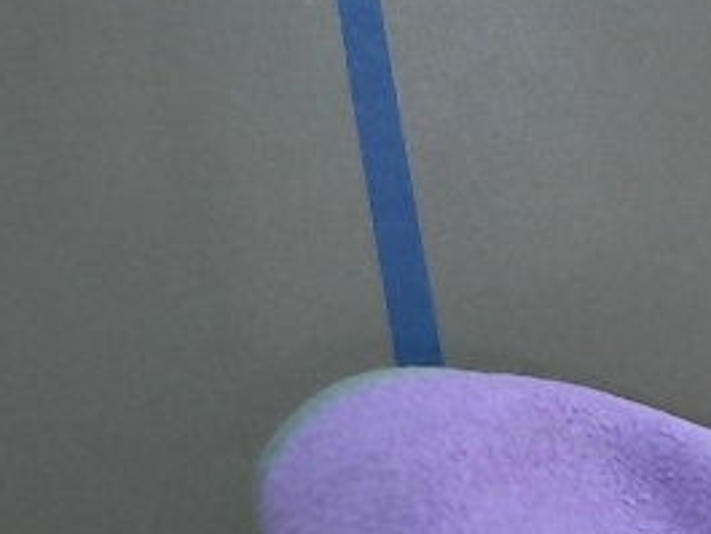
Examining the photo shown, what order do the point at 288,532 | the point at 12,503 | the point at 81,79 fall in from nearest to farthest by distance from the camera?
the point at 288,532 < the point at 12,503 < the point at 81,79

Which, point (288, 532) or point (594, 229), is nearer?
point (288, 532)

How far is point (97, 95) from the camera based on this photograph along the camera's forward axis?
27.8cm

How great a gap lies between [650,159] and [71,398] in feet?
0.44

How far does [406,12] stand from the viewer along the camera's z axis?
282mm

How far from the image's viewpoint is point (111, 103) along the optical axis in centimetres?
27.7

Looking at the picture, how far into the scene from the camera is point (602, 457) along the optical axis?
234 millimetres

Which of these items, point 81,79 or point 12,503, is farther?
point 81,79

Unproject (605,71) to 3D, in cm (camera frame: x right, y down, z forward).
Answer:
(5.7, -4.4, 27.7)

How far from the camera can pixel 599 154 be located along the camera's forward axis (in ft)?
0.89

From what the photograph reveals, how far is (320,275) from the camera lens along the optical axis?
0.874 feet

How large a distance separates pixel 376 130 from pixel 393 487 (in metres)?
0.09

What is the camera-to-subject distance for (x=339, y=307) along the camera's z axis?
0.27 m

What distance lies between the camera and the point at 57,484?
0.26 m

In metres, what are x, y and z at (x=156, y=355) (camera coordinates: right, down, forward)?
(-0.041, 0.018, 0.263)

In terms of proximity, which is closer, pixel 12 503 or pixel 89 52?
pixel 12 503

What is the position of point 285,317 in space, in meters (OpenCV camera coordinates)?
(-0.015, 0.011, 0.264)

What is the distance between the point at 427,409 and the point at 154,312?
71mm

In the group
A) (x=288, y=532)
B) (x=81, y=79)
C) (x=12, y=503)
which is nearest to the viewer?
(x=288, y=532)

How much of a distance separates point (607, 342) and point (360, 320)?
5.2cm

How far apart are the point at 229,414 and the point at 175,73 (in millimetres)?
78

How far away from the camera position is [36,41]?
28.1 cm

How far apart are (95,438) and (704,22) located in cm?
16.3
